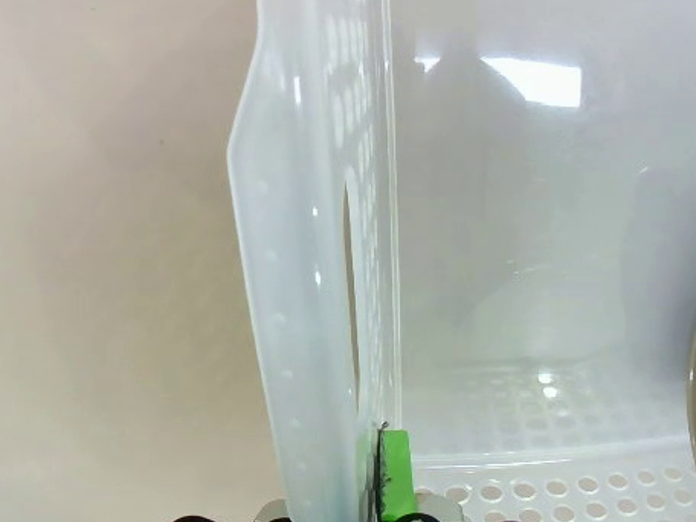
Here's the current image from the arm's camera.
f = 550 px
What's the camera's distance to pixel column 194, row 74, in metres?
0.161 m

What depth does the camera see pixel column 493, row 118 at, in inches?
6.6 in

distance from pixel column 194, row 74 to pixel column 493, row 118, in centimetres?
9.4 cm

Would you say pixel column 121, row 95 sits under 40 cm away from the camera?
Yes

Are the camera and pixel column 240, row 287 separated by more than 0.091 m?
Yes

